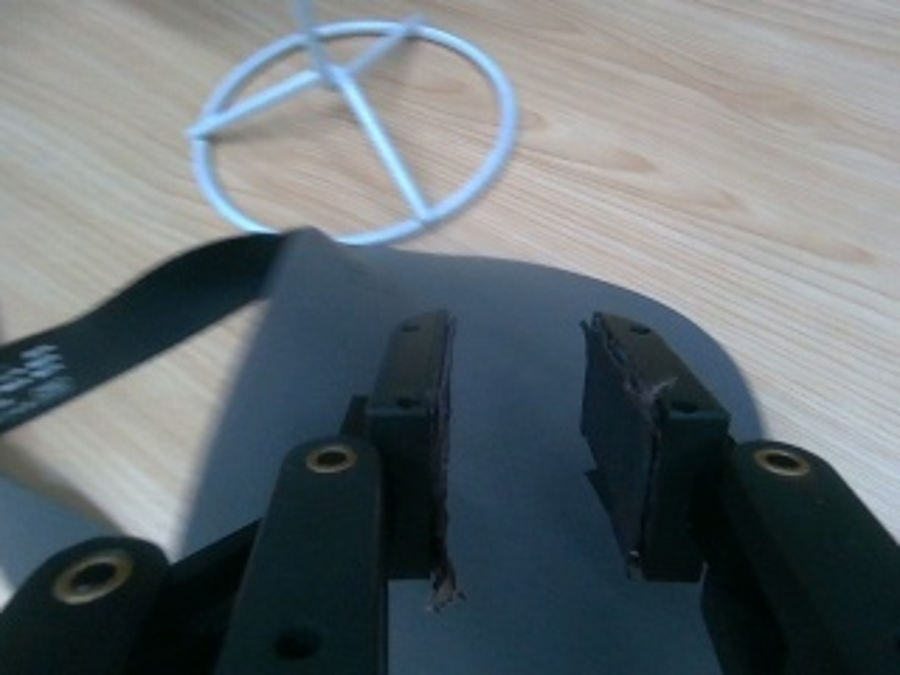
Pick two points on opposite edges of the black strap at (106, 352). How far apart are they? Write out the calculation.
True span: about 2.4 cm
Edges: (87, 314), (118, 374)
Apparent span = sqrt((118 - 87)^2 + (374 - 314)^2) = 68 px
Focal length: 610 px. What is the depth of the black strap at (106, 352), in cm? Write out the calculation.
Distance = focal length * true span / apparent span = 610 * 2.4 / 68 = 21.5 cm
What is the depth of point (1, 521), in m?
0.19
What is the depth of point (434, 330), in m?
0.10
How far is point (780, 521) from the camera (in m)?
0.06
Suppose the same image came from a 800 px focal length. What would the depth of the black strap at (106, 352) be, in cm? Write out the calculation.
Distance = focal length * true span / apparent span = 800 * 2.4 / 68 = 28.2 cm
